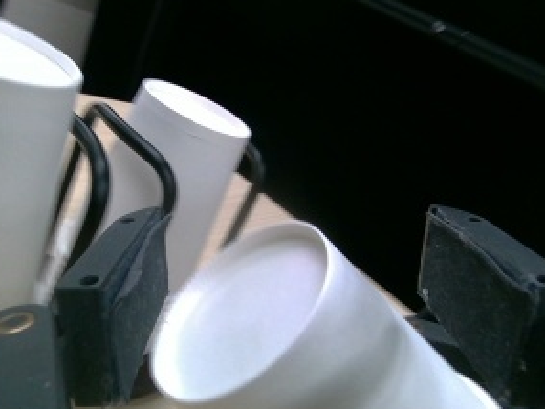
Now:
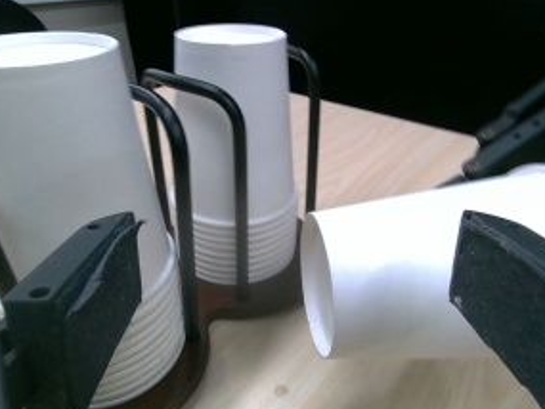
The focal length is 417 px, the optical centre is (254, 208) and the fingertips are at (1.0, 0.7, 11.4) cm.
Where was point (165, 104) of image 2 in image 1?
[101, 153]
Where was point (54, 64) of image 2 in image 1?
[5, 79]
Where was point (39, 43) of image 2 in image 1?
out of view
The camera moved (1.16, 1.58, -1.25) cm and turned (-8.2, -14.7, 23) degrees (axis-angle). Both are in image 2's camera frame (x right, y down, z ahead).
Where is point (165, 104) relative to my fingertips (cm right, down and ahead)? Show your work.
Same point in image 1: (101, 153)
Lens distortion: small
Corrected for the turn = (101, 153) rotated by (8.2, 14.7, -23) degrees = (190, 139)
Disparity in y = 139 - 104 = 35 px
Pixels from centre = 139 - 208 = -69 px
Depth = (focal length × move down - pixels from centre × move ahead) / disparity = (417 × 1.58 - (-69) × (-1.25)) / 35 = (658.86 - 86.25) / 35 = 572.61 / 35 = 16.4 cm
Right of the camera = (x - centre x) × depth / focal length = (165 - 254) × 16.4 / 417 = -3.5 cm
Down from the camera = (y - centre y) × depth / focal length = (104 - 208) × 16.4 / 417 = -4.1 cm
From the fingertips = (right, down, depth) - fingertips = (-3.5, -4.1, 16.4) - (1.0, 0.7, 11.4) = (-4.5, -4.8, 5.0) cm
Is that point where the fingertips would close? no
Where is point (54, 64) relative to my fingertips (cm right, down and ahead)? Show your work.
Same point in image 1: (5, 79)
Lens distortion: small
Corrected for the turn = (5, 79) rotated by (8.2, 14.7, -23) degrees = (87, 113)
Disparity in y = 113 - 64 = 49 px
Pixels from centre = 113 - 208 = -95 px
Depth = (focal length × move down - pixels from centre × move ahead) / disparity = (417 × 1.58 - (-95) × (-1.25)) / 49 = (658.86 - 118.75) / 49 = 540.11 / 49 = 11.0 cm
Right of the camera = (x - centre x) × depth / focal length = (54 - 254) × 11.0 / 417 = -5.3 cm
Down from the camera = (y - centre y) × depth / focal length = (64 - 208) × 11.0 / 417 = -3.8 cm
From the fingertips = (right, down, depth) - fingertips = (-5.3, -3.8, 11.0) - (1.0, 0.7, 11.4) = (-6.3, -4.5, -0.4) cm
Is that point where the fingertips would close? no
